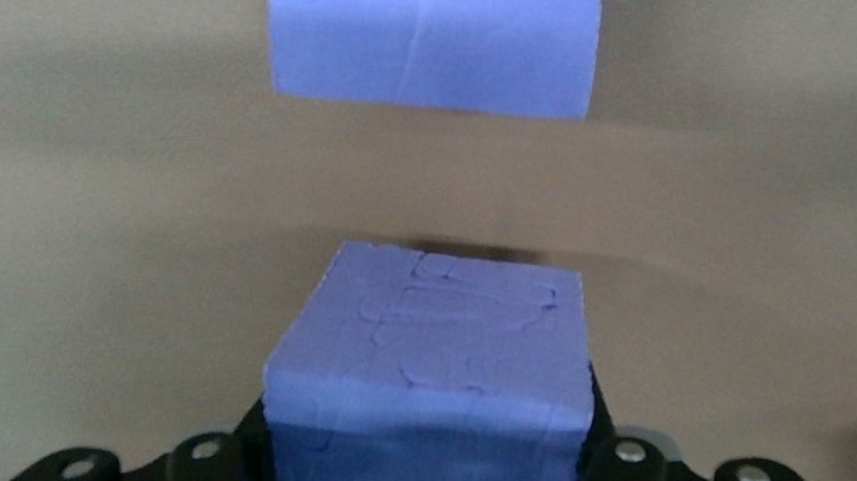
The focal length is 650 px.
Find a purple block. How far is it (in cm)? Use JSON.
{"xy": [431, 398], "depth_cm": 11.5}
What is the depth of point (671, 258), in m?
0.19
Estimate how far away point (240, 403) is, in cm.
21.1
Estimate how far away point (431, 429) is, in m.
0.12
